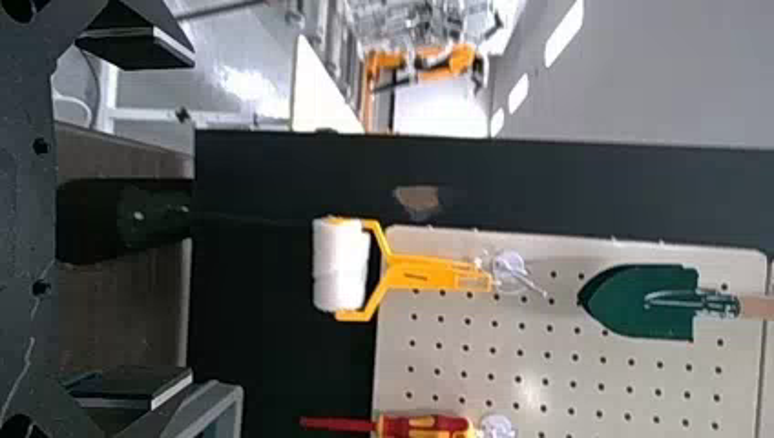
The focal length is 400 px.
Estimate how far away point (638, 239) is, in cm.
45.1
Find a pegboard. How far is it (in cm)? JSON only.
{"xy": [484, 353], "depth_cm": 42.9}
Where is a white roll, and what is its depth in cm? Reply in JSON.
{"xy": [340, 239], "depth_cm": 34.3}
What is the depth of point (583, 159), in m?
0.461
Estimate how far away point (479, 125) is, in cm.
552.5
